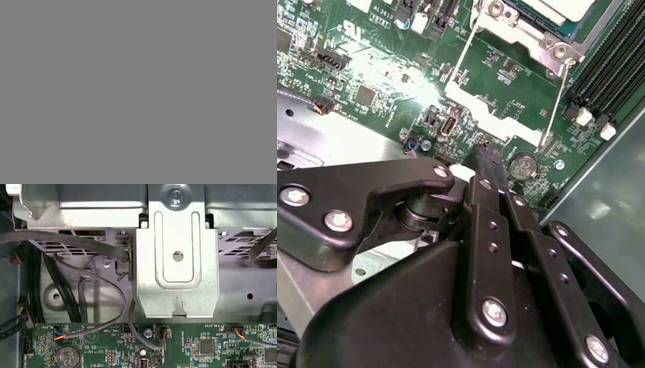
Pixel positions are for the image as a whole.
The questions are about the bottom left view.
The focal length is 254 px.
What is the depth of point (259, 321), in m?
0.240
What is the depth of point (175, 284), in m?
0.146
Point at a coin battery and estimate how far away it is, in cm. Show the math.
Location: (65, 356)
Endpoints: (58, 367), (76, 349)
Size in pixels = √((76 − 58)² + (367 − 349)²) = 25 px
Physical size ≈ 2.1 cm
Depth = focal length × physical size ÷ size in pixels = 254 × 2.1 ÷ 25 = 21.3 cm
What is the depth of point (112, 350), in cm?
22.4
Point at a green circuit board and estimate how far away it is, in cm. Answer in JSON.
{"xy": [103, 345], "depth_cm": 22.4}
